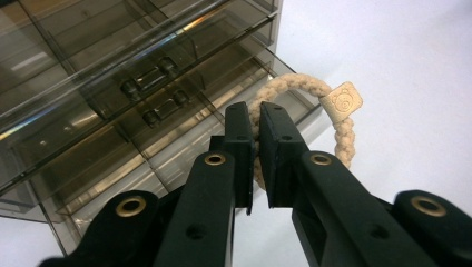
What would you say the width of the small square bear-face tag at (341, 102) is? approximately 0.015 metres
